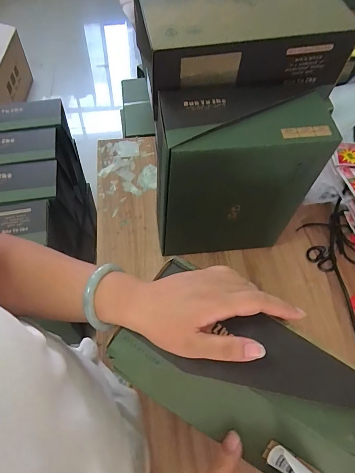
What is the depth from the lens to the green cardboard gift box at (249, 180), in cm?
60.3
